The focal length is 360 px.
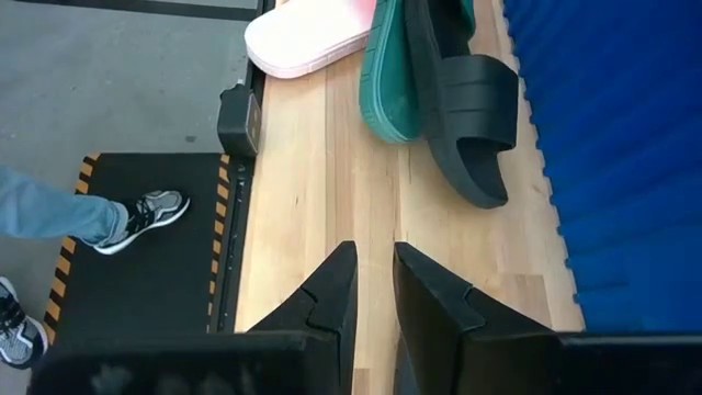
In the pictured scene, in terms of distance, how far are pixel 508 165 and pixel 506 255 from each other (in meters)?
0.097

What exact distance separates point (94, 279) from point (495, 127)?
116.7 cm

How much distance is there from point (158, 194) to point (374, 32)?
1.012 meters

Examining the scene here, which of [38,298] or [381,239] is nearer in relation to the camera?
[381,239]

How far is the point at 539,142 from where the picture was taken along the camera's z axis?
381mm

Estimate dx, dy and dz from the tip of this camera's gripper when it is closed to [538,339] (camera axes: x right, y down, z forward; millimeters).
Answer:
(10, -3, -71)

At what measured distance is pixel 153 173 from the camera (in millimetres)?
1166

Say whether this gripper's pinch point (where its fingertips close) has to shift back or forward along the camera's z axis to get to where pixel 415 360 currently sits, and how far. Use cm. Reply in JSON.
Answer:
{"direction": "back", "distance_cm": 2.4}

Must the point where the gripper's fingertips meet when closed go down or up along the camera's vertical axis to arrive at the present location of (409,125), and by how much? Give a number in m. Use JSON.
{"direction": "up", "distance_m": 0.082}

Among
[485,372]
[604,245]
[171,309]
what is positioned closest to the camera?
[485,372]

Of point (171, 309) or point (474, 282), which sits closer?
point (474, 282)

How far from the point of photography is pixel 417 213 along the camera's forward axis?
0.340 m

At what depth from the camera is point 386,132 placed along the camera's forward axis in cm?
32.1

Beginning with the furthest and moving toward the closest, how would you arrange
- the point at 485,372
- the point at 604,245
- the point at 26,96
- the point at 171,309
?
the point at 26,96 > the point at 171,309 > the point at 604,245 > the point at 485,372

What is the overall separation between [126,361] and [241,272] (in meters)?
0.281

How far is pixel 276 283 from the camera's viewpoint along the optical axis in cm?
30.2

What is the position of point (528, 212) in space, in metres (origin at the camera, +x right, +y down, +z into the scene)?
(0.177, 0.017, 0.354)

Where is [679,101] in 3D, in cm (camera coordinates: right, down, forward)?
(21.5, -6.1, 23.1)

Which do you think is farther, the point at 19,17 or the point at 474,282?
the point at 19,17

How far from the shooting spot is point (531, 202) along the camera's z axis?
14.10 inches

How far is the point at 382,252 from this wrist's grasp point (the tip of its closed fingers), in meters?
0.217

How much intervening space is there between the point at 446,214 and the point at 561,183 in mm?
117

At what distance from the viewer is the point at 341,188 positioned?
0.342 m

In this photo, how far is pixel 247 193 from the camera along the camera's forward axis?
1.079 feet

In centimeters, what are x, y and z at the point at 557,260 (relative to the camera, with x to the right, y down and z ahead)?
(19.8, 6.2, 33.8)

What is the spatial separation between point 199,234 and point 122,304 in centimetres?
27.8

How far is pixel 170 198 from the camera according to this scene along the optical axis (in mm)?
1112
